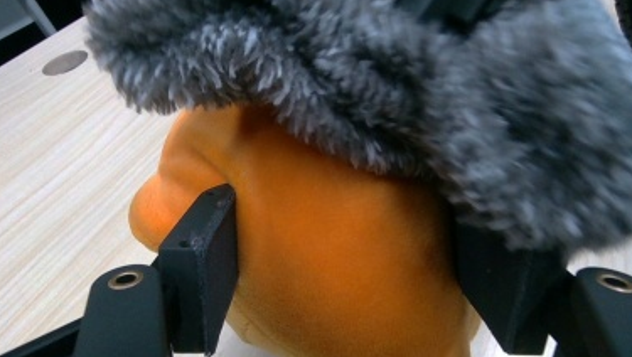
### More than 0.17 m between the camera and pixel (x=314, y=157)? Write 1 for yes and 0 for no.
0

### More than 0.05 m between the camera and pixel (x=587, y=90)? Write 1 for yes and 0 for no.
1

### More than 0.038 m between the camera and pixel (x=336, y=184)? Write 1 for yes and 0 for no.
1

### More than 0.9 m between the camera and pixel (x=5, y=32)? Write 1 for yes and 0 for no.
1

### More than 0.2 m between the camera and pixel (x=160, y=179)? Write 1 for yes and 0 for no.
0

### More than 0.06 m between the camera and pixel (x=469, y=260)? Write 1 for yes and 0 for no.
1

